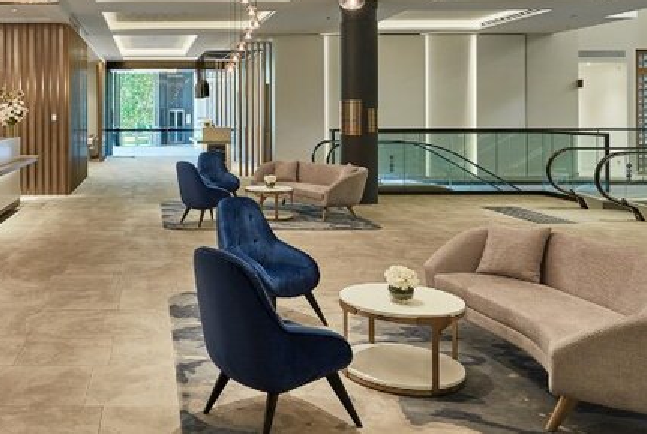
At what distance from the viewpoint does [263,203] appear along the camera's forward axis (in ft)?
37.7

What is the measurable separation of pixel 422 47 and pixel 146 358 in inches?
544

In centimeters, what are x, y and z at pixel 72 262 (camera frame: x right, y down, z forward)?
(-262, 48, 690)

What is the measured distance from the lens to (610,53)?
1951 cm

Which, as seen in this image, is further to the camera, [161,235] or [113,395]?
[161,235]

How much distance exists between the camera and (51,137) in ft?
39.8

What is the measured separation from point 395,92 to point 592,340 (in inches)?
544

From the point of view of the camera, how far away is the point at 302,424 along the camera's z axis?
3.62 meters

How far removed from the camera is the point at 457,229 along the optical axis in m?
9.83

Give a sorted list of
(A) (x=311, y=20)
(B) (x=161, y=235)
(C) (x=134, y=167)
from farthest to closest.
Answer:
(C) (x=134, y=167) → (A) (x=311, y=20) → (B) (x=161, y=235)

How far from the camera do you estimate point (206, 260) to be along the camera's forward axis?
3.28 meters

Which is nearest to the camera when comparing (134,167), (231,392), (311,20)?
(231,392)

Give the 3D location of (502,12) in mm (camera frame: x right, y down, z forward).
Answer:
(3778, -4454, 15278)

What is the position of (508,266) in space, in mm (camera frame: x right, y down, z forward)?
(1237, 317, 5138)

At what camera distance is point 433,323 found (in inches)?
156

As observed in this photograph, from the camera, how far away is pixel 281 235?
874 cm

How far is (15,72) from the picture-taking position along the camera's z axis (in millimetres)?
11696

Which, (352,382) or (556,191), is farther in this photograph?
(556,191)

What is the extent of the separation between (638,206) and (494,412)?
340 inches

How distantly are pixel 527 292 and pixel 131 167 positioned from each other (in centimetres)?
1529

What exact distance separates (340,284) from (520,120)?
11818 millimetres

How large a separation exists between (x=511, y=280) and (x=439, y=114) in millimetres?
12354

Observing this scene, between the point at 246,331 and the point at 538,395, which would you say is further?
the point at 538,395
